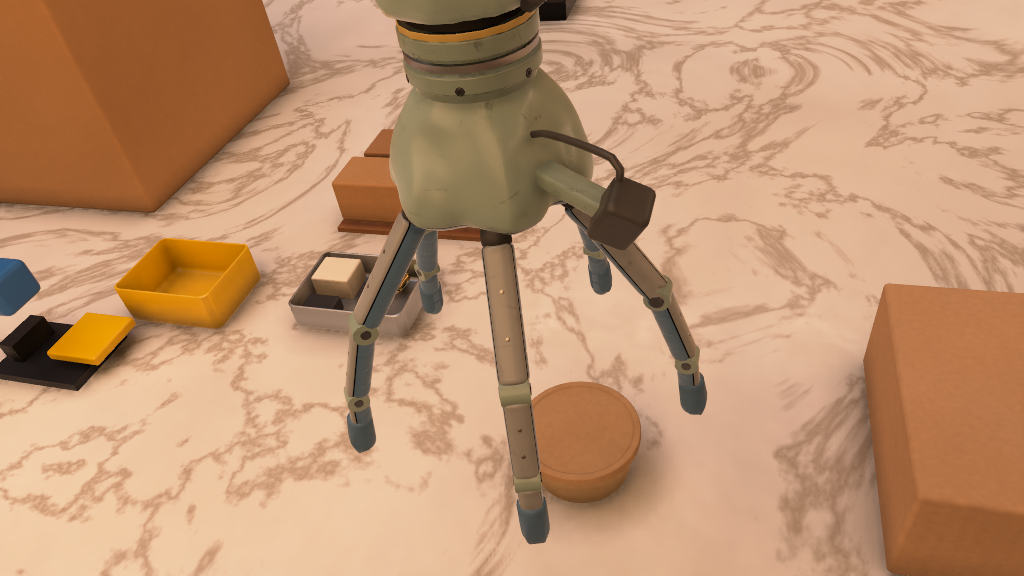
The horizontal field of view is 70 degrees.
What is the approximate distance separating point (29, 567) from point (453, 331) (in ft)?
1.438

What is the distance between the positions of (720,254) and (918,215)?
0.239 meters

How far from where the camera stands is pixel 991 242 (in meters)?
0.801

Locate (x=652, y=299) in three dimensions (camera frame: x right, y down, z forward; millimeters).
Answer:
(71, 6, 365)

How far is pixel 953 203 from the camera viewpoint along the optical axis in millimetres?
860

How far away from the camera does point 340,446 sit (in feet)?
2.279

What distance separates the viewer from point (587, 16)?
143.8 cm

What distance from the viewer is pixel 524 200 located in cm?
30.8

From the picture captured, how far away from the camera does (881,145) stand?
3.185 ft

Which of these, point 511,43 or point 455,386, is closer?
point 511,43

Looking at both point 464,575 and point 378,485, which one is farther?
point 378,485

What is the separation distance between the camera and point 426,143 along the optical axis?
31.1 cm

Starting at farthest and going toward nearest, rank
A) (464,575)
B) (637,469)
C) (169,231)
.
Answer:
(169,231)
(637,469)
(464,575)

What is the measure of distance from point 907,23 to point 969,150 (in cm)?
41.8

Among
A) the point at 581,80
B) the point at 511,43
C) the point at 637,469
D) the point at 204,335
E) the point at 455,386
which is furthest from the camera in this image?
the point at 581,80

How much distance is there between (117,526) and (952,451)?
0.684 m

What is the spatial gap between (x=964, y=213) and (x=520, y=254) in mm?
518

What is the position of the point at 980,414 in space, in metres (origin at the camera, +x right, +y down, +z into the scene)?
(0.334, 0.090, 0.519)

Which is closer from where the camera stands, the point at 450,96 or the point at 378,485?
the point at 450,96

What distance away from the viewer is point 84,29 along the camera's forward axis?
0.922 metres

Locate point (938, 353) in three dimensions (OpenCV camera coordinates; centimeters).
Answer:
(33.1, 5.1, 56.5)

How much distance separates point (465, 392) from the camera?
72.7 cm

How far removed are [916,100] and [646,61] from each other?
42.3 cm
